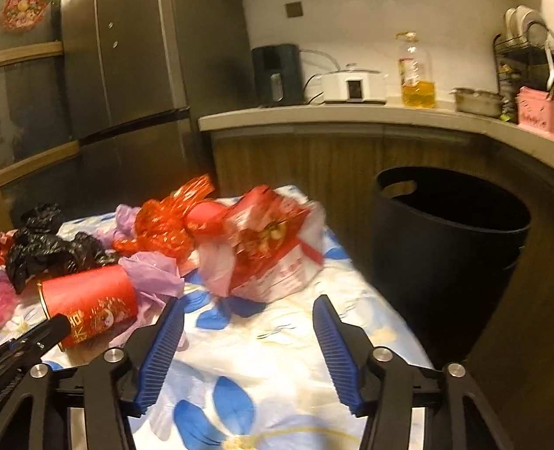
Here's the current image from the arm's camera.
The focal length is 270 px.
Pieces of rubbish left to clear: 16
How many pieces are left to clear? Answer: There are 16 pieces of rubbish left to clear.
What is the Euclidean distance between the curved counter at (423, 121) and the spot at (290, 367) in inches? Digits only. Answer: 30.2
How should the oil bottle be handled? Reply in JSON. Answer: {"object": "bottle of yellow liquid", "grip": "firmly around the body", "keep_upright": true, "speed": "slow"}
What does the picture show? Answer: A robot gripper is open over a table with a blue-flowered white cloth, holding plastic bags and a red can, in a kitchen with a black bin, a fridge and a curved counter.
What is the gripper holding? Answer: The gripper isn't holding anything.
